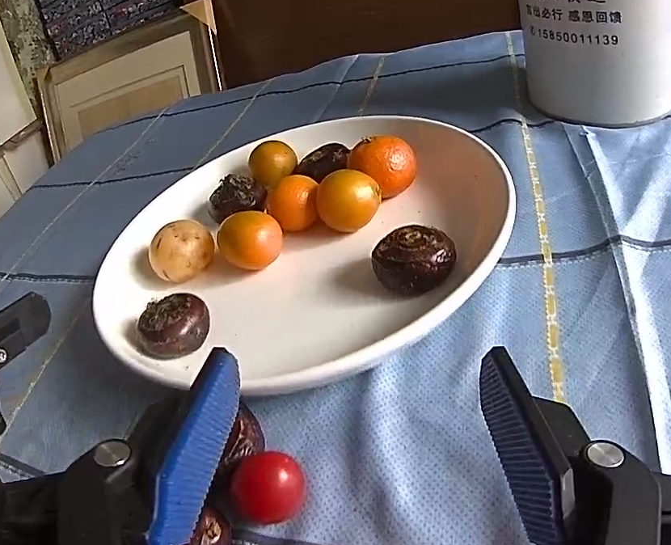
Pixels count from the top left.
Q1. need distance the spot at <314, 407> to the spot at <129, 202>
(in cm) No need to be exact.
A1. 33 cm

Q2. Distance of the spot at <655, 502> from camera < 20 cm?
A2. yes

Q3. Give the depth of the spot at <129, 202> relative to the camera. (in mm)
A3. 460 mm

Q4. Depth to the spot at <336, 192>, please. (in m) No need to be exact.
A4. 0.29 m

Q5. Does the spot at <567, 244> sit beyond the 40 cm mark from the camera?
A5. no

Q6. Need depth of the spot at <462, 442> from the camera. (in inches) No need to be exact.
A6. 7 in

